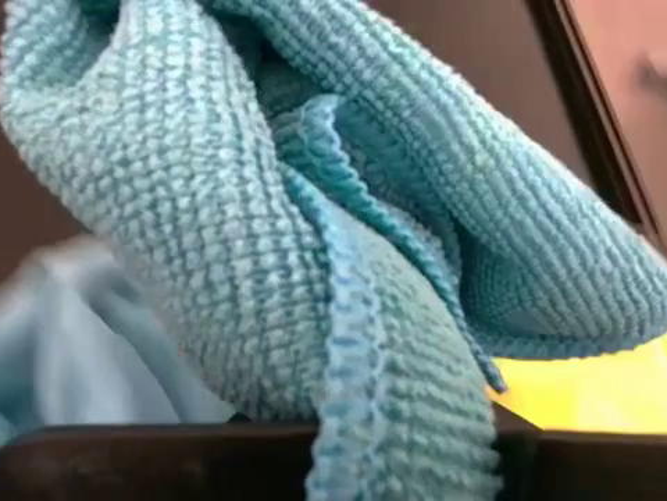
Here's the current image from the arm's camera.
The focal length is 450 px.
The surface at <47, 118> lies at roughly 74 mm from the camera.
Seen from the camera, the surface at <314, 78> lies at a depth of 87 mm.
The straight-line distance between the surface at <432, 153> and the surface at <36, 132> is 71 mm.
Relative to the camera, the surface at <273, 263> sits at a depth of 70 mm.
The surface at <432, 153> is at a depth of 87 mm.
